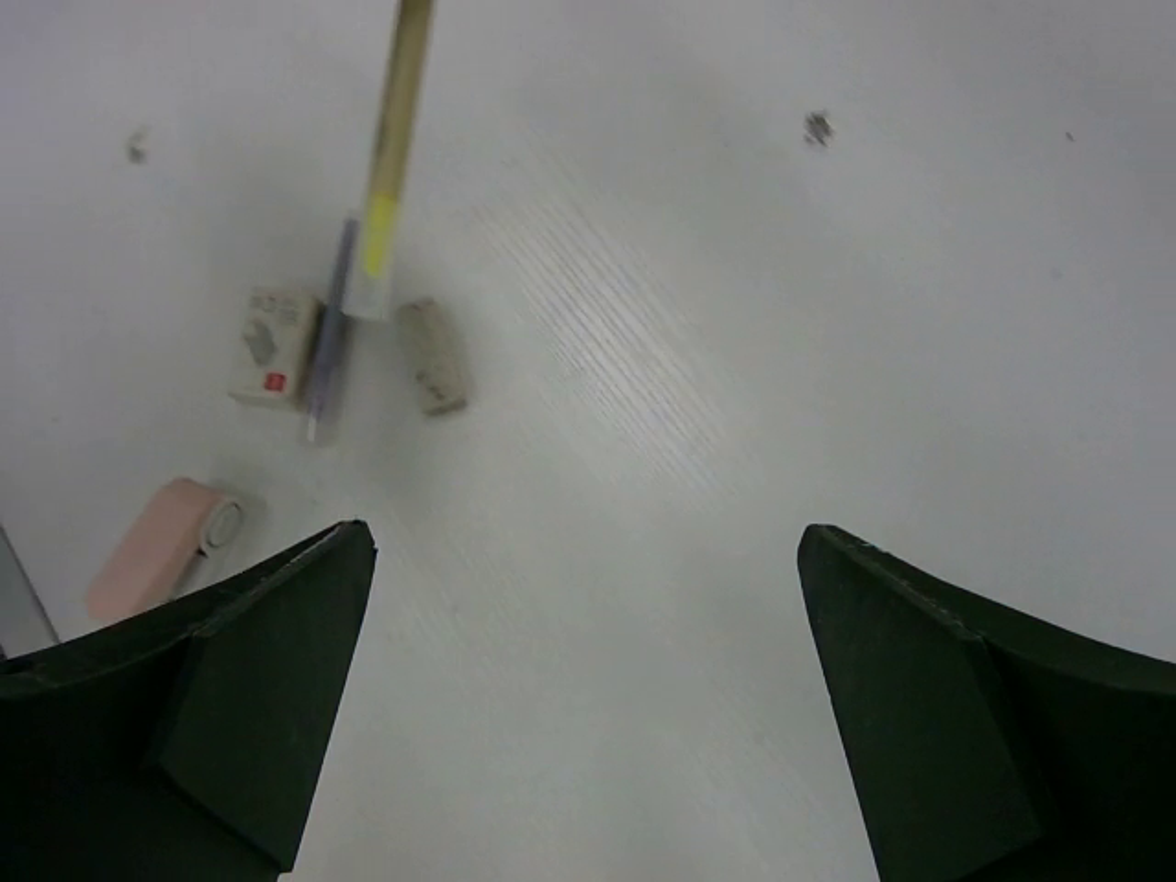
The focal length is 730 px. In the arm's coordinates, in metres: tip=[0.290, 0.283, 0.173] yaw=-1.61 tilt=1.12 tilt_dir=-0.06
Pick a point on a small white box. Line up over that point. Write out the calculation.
Small white box: at (271, 362)
Where the gripper would land: (573, 589)
Offset right in the image ≈ -0.137 m
Offset up in the image ≈ 0.100 m
Image right, in the arm's axes = (cos(yaw), sin(yaw)) = (cos(-1.61), sin(-1.61)) = (-0.039, -0.999)
Image up, in the arm's axes = (-sin(yaw), cos(yaw)) = (0.999, -0.039)
Move = offset right · image right + offset up · image up = -0.137 · (-0.039, -0.999) + 0.100 · (0.999, -0.039) = (0.105, 0.133) m
Target = tip + move = (0.290, 0.283) + (0.105, 0.133) = (0.395, 0.416) m
Distance to move = √(0.105² + 0.133²) = 0.169 m
Lined up before the move (within 0.02 m)? 0.169 ≥ 0.02, so no
